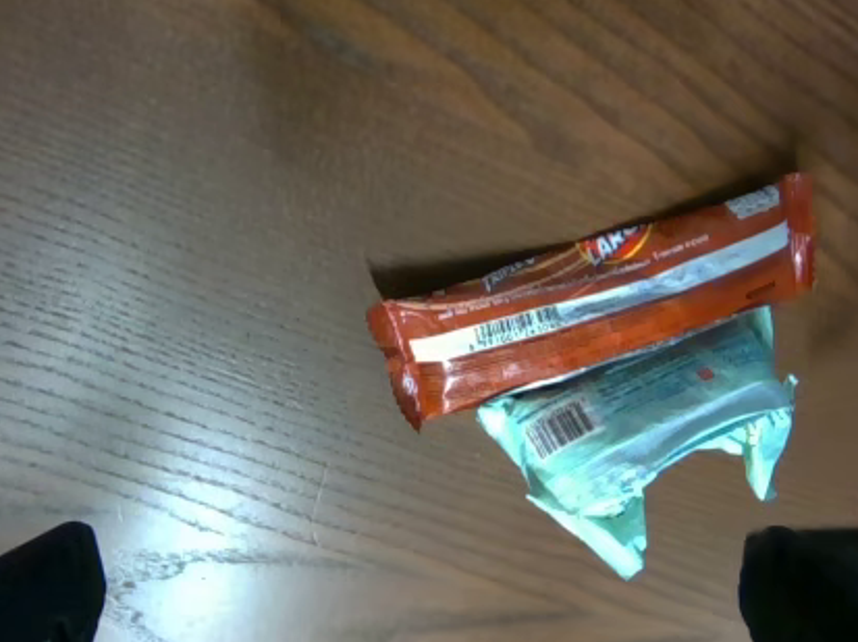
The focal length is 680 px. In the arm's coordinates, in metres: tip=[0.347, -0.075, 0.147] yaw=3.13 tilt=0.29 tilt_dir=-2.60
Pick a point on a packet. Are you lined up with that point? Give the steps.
Packet: at (595, 431)
Where the gripper would land: (307, 292)
Error right in the image ≈ 0.099 m
Error up in the image ≈ -0.049 m
Image right, in the arm's axes = (cos(yaw), sin(yaw)) = (cos(3.13), sin(3.13)) = (-1.000, 0.012)
Image up, in the arm's axes = (-sin(yaw), cos(yaw)) = (-0.012, -1.000)
Move = error right * image right + error up * image up = 0.099 * (-1.000, 0.012) + (-0.049) * (-0.012, -1.000) = (-0.098, 0.050) m
Target = tip + move = (0.347, -0.075) + (-0.098, 0.050) = (0.249, -0.025) m
Length of the move = sqrt((-0.098)^2 + 0.050^2) = 0.110 m
Lined up (within 0.02 m)? 0.110 >= 0.02, so no
